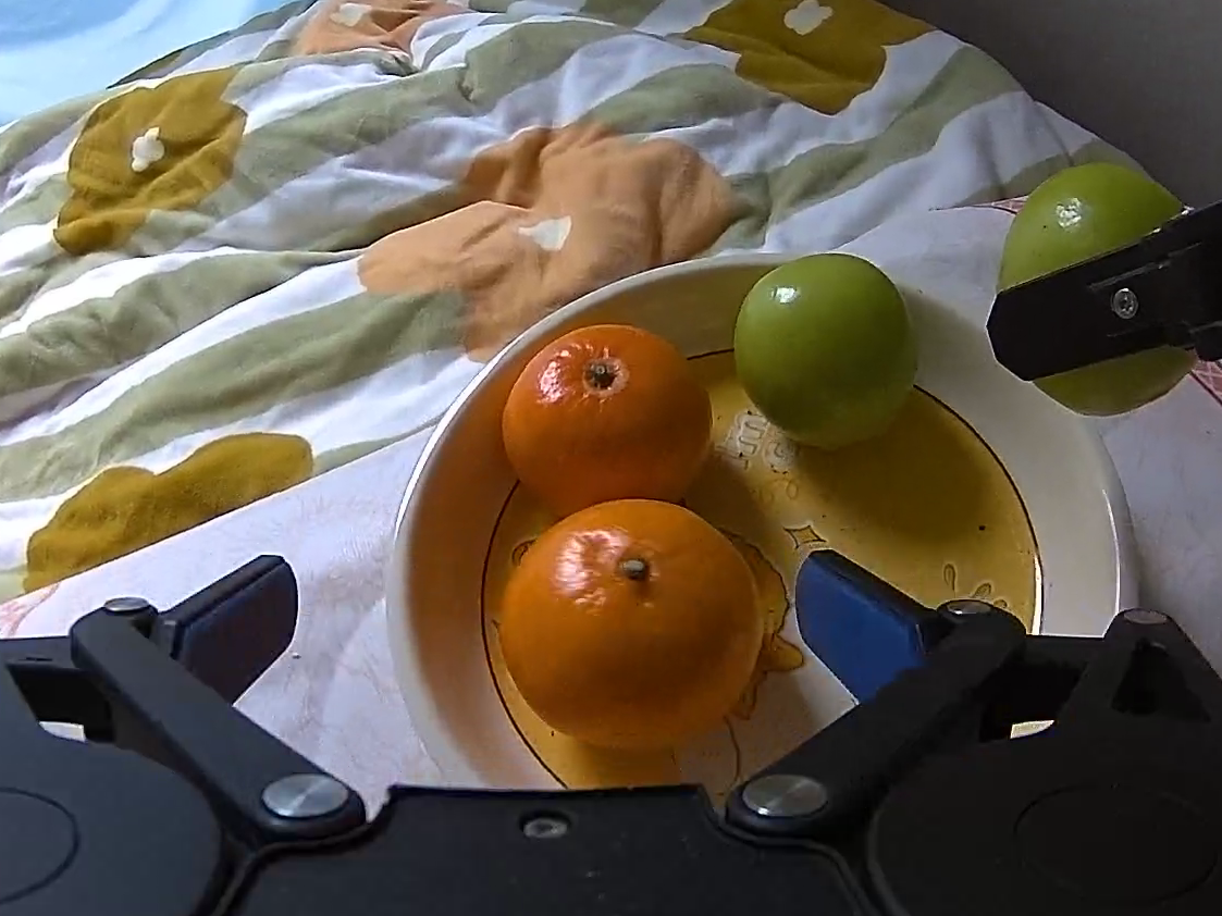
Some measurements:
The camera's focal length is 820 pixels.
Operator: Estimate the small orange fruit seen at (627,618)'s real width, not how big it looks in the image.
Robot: 62mm.
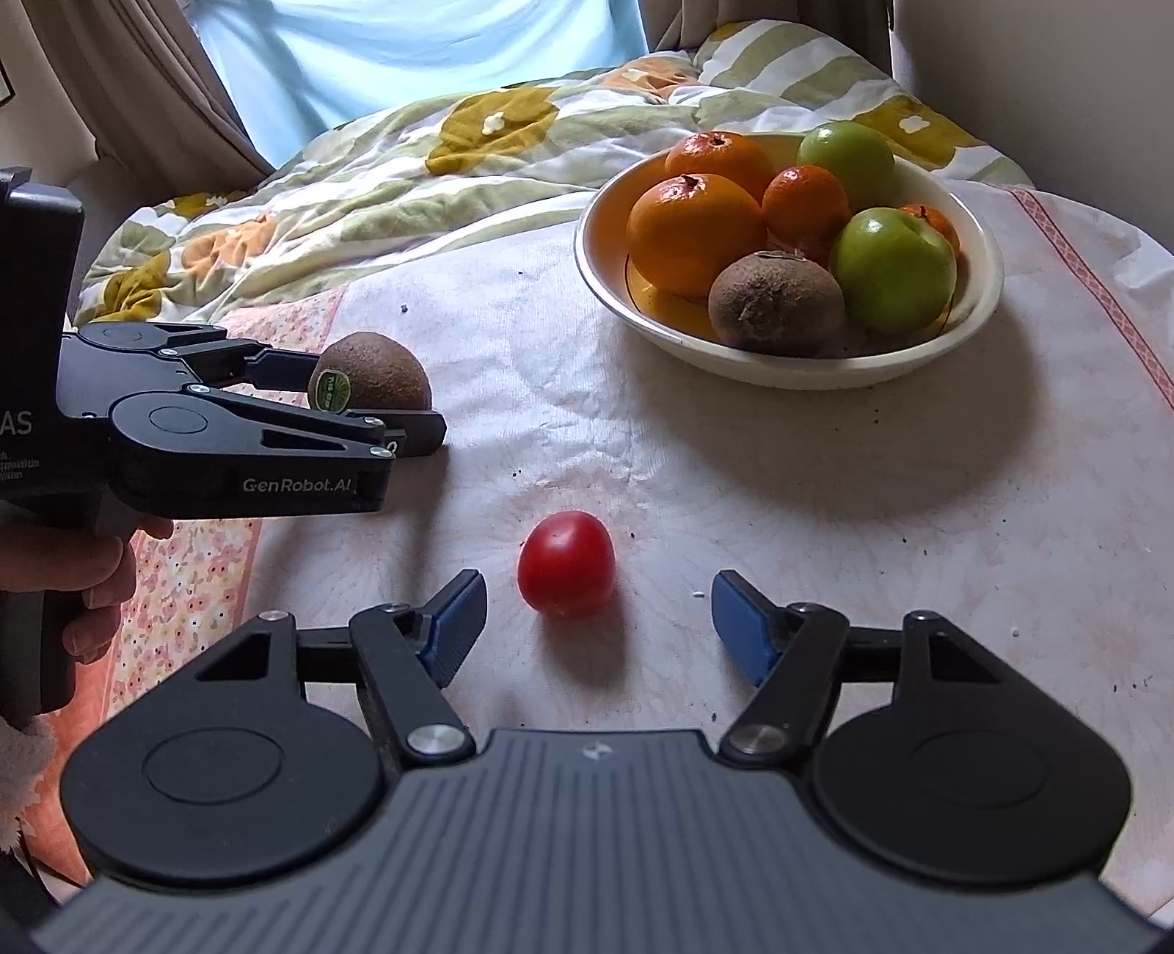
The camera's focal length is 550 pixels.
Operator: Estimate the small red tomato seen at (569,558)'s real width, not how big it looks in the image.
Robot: 30mm.
